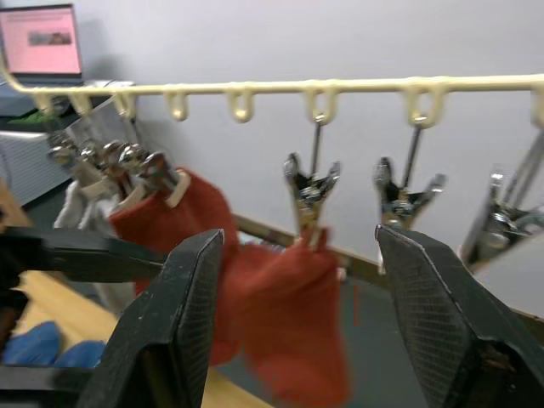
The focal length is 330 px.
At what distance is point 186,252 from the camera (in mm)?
80

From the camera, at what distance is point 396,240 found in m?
0.09

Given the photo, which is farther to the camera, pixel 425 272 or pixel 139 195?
pixel 139 195

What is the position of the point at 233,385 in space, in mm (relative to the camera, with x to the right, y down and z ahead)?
(-36, 165, 293)

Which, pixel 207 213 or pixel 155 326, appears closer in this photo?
pixel 155 326

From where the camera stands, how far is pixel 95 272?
0.15m

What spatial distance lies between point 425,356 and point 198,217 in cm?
18.5

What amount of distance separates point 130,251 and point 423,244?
0.12 meters

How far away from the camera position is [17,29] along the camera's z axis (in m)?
1.08

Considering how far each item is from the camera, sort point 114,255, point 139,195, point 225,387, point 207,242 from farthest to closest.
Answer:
point 225,387
point 139,195
point 114,255
point 207,242

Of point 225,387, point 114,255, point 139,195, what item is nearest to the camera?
point 114,255

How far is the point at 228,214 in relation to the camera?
0.25 metres

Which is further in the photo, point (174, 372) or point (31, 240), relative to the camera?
point (31, 240)

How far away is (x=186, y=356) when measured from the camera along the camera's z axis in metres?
0.06

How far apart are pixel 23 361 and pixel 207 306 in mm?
343

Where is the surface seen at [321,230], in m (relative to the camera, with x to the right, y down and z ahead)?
(0.025, 0.016, 0.175)

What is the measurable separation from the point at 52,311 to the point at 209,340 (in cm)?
37.7

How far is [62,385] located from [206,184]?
0.507 ft

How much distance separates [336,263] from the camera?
0.642ft

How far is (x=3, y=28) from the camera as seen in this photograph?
3.579 ft

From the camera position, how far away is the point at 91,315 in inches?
13.94

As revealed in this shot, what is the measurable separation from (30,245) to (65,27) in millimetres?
1200

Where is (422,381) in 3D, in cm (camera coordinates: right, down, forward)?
(3.4, 4.1, 7.5)
